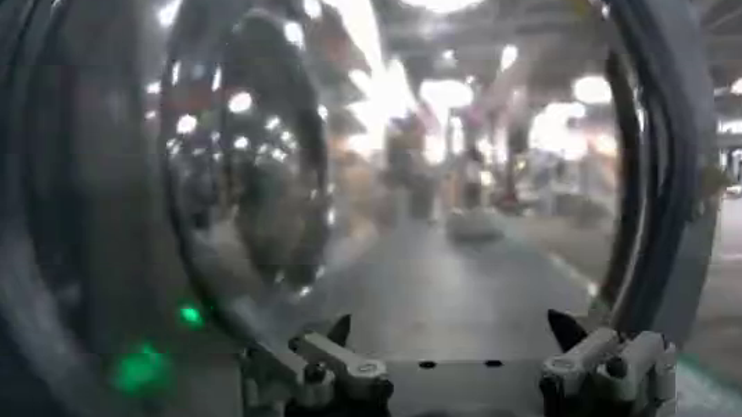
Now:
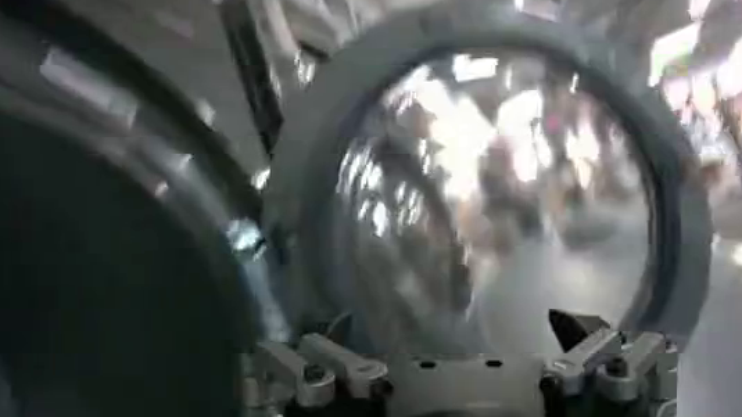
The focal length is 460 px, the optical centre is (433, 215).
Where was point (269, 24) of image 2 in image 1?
out of view
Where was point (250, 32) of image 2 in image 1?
out of view
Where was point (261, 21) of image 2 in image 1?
out of view
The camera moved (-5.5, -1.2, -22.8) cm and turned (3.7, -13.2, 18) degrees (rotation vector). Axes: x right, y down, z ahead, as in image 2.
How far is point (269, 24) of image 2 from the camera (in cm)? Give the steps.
Same point in image 1: out of view, so can't triangulate
Estimated depth ~ 66.5 cm
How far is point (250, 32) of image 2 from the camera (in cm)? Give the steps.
Same point in image 1: out of view, so can't triangulate
Estimated depth ~ 65.2 cm
